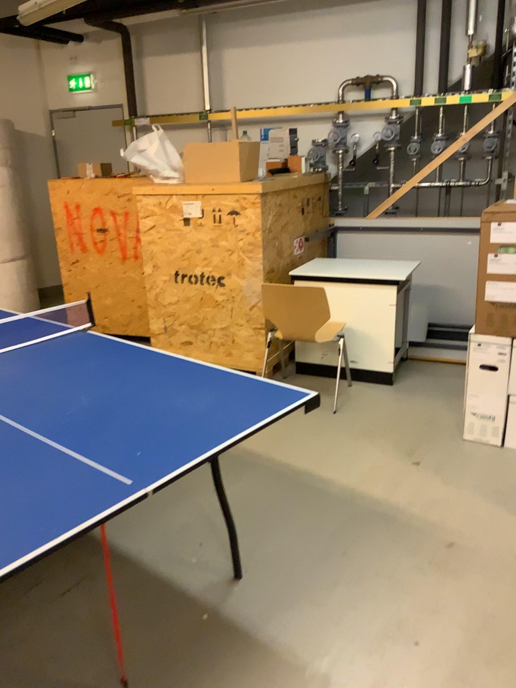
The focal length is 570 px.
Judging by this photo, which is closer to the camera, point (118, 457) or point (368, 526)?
point (118, 457)

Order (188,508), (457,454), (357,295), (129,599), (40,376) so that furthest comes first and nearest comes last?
(357,295)
(457,454)
(188,508)
(40,376)
(129,599)

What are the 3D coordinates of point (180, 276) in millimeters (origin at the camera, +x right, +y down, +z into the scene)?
(-553, -430, 4109)

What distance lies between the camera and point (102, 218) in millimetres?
4828

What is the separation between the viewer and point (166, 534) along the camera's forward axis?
2447 mm

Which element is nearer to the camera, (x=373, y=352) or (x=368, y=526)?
(x=368, y=526)

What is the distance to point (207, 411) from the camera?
6.07 ft

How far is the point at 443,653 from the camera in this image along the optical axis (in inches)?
71.7

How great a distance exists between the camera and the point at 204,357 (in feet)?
13.9

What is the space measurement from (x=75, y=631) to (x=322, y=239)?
3467 mm

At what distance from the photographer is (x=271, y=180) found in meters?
4.03

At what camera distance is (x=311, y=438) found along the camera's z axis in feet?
10.7

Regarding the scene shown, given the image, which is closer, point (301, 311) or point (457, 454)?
point (457, 454)

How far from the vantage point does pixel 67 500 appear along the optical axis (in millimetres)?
1384

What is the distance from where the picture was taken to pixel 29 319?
2.87 meters

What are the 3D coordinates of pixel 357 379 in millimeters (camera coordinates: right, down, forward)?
(717, 303, 4066)

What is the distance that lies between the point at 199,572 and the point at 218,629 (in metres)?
0.29

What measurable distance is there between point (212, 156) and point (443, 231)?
6.78ft

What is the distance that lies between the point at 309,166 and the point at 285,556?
3.37 metres

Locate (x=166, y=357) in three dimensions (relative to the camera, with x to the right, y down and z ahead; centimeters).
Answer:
(-37, 9, 236)

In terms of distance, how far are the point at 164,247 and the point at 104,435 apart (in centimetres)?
257

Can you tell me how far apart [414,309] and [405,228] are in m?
0.69

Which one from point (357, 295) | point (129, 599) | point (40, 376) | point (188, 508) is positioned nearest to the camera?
point (129, 599)
